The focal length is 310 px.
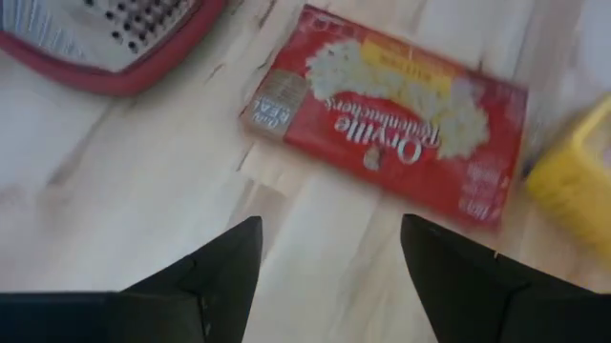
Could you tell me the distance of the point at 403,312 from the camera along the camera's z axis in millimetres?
168

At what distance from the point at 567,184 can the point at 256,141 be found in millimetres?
170

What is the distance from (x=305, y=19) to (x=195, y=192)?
0.441 ft

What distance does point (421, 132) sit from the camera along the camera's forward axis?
18.7 cm

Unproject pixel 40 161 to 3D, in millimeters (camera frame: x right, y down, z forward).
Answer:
(-156, -8, 179)

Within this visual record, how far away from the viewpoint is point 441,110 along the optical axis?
193mm

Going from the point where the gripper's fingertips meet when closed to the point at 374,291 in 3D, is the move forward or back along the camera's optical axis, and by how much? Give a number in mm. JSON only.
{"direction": "forward", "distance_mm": 61}

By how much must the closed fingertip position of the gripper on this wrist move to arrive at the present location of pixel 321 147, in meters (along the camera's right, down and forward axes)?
(-0.002, -0.035, 0.066)

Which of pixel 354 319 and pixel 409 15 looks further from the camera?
pixel 409 15

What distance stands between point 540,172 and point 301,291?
0.483 ft

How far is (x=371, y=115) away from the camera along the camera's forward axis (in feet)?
0.611

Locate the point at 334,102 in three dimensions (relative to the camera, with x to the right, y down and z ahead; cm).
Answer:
(1.6, -4.3, 18.5)

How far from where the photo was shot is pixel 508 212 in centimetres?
18.9

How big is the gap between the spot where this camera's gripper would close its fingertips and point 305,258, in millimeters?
70

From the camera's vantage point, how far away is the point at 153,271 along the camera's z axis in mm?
166

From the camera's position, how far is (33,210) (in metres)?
0.170

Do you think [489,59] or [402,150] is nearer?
[402,150]

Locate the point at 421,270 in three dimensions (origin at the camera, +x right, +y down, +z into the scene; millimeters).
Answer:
(34, 28, 91)

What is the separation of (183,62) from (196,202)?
0.097 metres

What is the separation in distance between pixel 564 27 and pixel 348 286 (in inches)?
10.19

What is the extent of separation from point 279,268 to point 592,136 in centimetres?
17.5

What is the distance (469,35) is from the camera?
0.751 ft

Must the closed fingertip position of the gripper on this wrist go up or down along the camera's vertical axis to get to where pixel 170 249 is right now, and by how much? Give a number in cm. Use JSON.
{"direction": "down", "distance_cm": 2.2}

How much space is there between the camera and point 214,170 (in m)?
0.185

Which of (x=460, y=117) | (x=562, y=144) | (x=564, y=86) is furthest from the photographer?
(x=564, y=86)

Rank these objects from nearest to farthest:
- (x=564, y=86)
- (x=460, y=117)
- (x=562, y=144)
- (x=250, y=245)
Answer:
(x=250, y=245), (x=562, y=144), (x=460, y=117), (x=564, y=86)

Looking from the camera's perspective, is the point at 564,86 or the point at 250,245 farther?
the point at 564,86
